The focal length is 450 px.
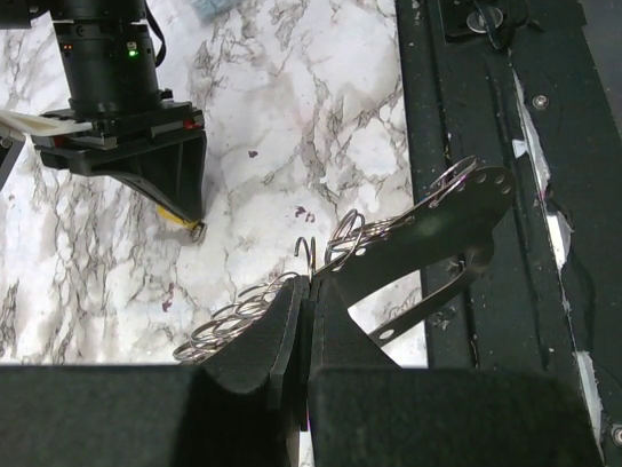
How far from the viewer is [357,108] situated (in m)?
0.398

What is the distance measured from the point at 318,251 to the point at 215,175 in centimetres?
13.0

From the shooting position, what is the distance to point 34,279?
432mm

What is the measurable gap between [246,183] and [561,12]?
0.311m

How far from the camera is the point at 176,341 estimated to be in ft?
1.188

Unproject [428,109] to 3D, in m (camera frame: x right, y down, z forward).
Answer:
(0.100, -0.106, 0.378)

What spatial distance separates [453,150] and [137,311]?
29.4 cm

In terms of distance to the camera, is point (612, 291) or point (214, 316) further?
point (214, 316)

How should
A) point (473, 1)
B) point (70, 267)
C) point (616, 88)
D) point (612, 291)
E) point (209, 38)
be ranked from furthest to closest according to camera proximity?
point (209, 38), point (70, 267), point (473, 1), point (616, 88), point (612, 291)

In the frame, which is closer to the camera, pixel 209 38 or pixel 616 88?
pixel 616 88

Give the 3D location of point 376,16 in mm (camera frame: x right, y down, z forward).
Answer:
(65, -212, 434)

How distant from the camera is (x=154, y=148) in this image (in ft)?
1.043

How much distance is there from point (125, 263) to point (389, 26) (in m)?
0.330

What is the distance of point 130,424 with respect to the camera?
0.103 feet

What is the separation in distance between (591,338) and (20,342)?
1.508ft

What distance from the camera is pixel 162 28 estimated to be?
522 mm

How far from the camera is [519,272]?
305 mm

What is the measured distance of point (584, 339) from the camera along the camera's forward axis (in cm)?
27.5

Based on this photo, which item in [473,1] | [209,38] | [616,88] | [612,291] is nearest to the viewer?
[612,291]

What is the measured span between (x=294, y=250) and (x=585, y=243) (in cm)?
21.2

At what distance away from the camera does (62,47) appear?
0.282m

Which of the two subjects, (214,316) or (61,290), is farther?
(61,290)

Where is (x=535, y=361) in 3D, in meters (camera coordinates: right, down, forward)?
(0.145, 0.082, 0.281)
